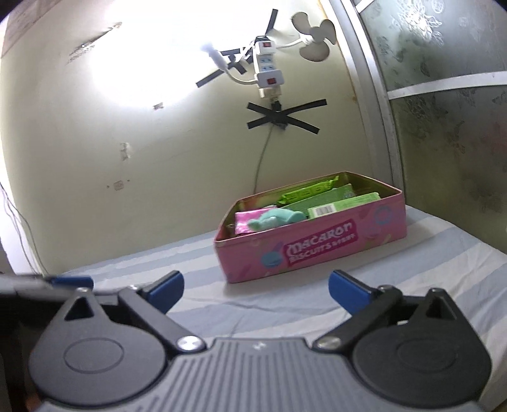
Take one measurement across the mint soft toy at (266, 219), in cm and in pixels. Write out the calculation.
True size ≈ 8.1 cm
Edges: (248, 224), (300, 211)
Size in pixels = √((300 − 248)² + (224 − 211)²) = 54 px
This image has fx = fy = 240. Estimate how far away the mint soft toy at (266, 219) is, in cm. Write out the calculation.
Distance = focal length × true size ÷ size in pixels = 240 × 8.1 ÷ 54 = 36.0 cm
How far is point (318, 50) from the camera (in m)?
0.410
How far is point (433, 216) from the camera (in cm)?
33.4
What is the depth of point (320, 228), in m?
0.313
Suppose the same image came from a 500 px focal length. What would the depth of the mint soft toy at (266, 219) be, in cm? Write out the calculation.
Distance = focal length × true size ÷ size in pixels = 500 × 8.1 ÷ 54 = 75.0 cm
